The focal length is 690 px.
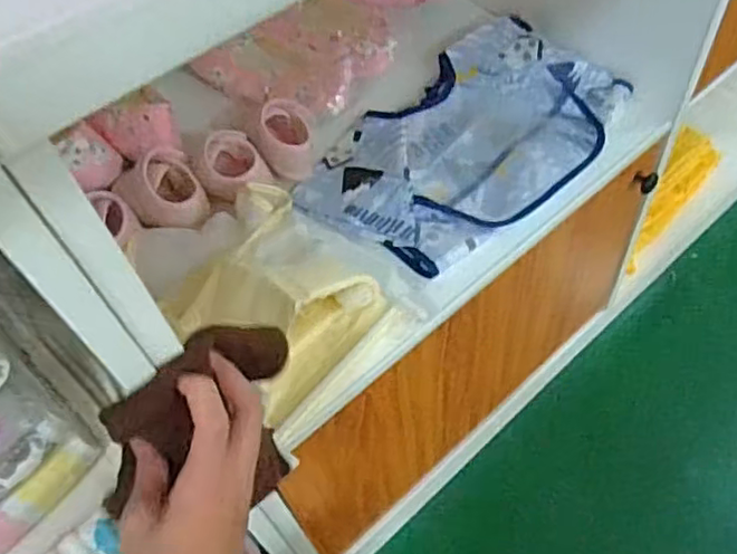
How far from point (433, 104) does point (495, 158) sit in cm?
10.4

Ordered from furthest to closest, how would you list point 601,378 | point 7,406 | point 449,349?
point 601,378 → point 449,349 → point 7,406

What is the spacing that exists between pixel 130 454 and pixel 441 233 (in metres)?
0.353

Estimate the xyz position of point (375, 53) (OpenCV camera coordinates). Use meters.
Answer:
(0.011, -0.249, 0.790)

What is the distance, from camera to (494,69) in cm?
78.9

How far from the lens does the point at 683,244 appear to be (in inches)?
47.63

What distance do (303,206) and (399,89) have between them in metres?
0.183

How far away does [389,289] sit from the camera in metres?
0.647

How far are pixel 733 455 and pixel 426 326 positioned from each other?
2.694 feet

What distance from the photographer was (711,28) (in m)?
0.656

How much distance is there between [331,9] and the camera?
851 millimetres

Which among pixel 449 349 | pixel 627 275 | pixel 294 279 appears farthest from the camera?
pixel 627 275

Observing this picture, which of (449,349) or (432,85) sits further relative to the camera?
(432,85)

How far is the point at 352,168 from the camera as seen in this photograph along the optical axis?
29.25 inches

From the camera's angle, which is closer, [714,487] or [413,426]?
[413,426]

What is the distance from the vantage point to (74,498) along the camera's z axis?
47.7cm

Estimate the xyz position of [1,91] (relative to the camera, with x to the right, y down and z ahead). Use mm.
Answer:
(-118, -60, 241)

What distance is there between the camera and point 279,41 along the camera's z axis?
0.838 metres

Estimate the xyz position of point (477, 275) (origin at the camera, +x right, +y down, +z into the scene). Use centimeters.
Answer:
(10.5, -0.1, 65.2)

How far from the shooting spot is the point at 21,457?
43.6 centimetres

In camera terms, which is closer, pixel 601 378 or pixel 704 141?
pixel 704 141

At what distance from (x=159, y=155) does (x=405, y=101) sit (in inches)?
10.65

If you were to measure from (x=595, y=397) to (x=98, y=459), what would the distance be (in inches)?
40.26
